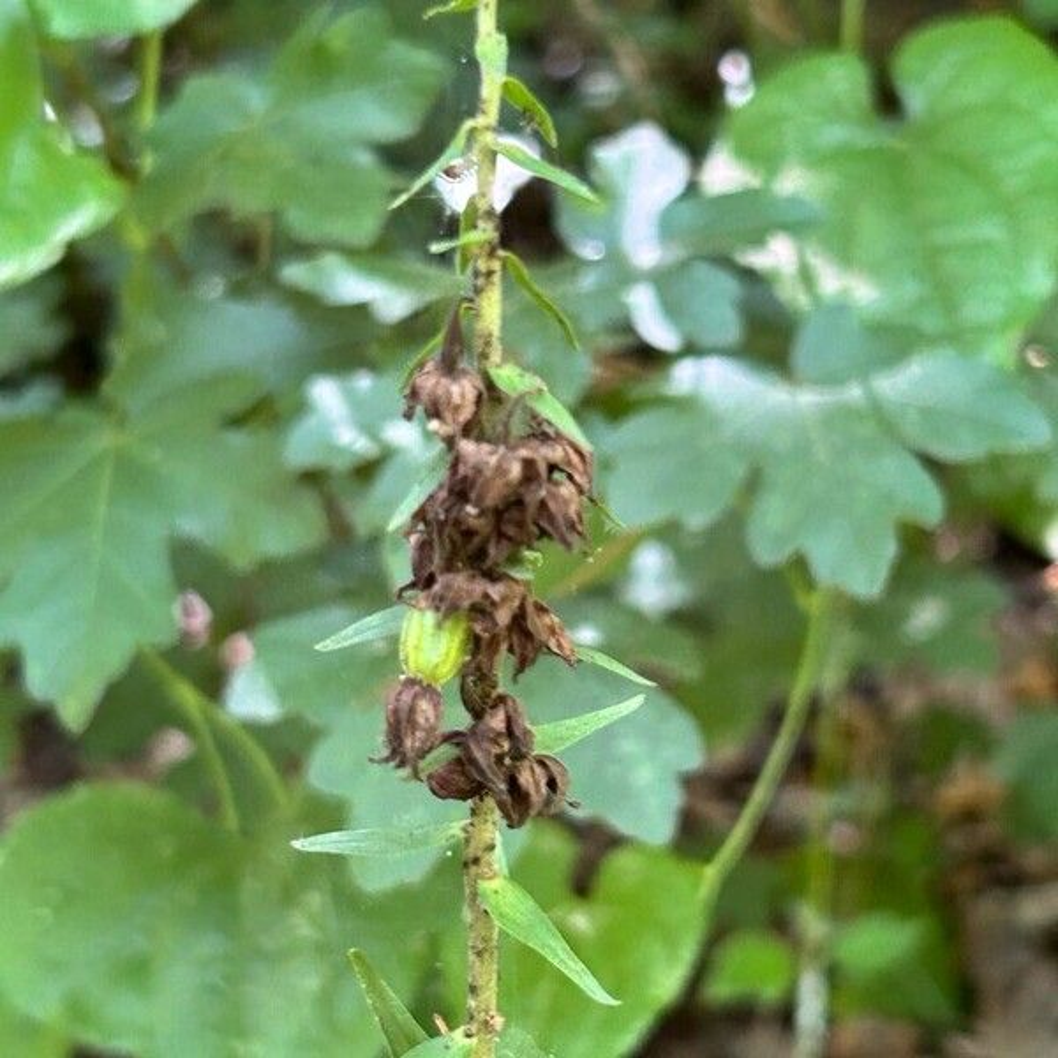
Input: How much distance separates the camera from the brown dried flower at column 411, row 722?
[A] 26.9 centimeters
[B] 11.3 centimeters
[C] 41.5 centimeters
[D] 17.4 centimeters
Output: [A]
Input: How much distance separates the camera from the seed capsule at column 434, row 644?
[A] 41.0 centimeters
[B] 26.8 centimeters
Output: [B]
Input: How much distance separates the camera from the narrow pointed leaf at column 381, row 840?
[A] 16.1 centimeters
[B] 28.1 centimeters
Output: [B]
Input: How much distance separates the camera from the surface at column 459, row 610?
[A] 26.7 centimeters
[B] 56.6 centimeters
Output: [A]
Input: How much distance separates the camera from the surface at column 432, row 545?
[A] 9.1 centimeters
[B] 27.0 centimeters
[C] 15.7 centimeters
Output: [B]
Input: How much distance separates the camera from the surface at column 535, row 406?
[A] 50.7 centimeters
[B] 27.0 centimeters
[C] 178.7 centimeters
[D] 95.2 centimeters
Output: [B]
